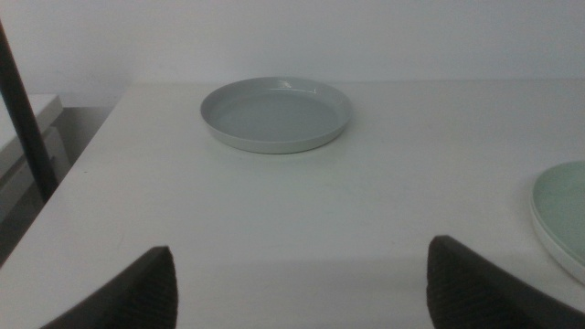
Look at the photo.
Do you need to move left to be aligned with the dark pole at pixel (15, 97)? (Y/N) Y
How far forward, along the gripper's axis, is the dark pole at pixel (15, 97) from the tips of the jaws? Give it in centimetres. Just the number. 25.8
